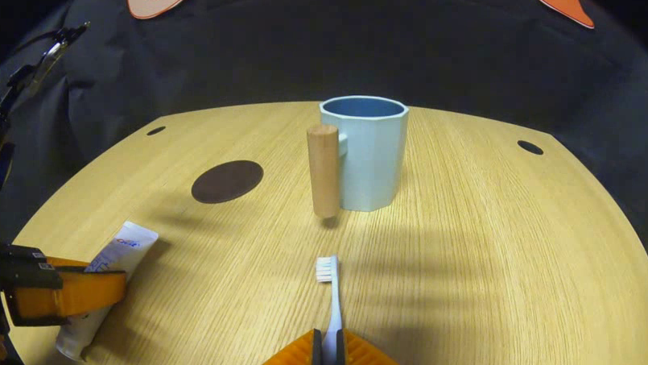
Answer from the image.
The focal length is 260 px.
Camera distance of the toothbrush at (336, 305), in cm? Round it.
Roughly 14 cm.

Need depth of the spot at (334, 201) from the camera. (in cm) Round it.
19 cm, roughly.

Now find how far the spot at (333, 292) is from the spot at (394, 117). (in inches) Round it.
6 in

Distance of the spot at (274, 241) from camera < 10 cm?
No

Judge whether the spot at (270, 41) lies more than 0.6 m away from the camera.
No

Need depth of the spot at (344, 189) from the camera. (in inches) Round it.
Approximately 8 in.

